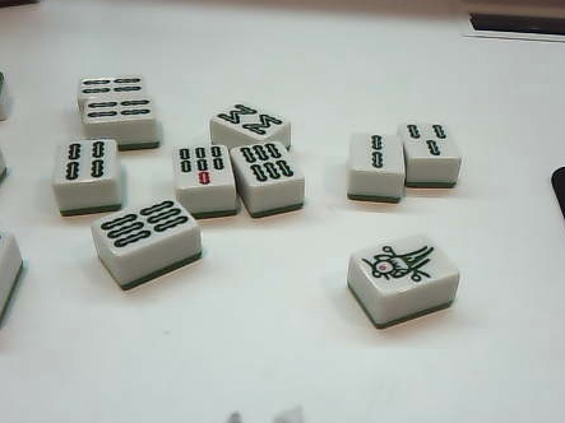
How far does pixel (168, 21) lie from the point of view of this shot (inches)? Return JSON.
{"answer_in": 23.1}
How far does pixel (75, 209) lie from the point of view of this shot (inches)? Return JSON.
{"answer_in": 13.1}
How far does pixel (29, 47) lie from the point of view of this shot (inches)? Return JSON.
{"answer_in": 20.8}
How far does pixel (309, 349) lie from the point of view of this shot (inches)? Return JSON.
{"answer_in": 10.2}
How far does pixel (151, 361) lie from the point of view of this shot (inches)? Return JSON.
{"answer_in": 10.0}
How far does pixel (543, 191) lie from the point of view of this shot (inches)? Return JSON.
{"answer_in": 14.0}
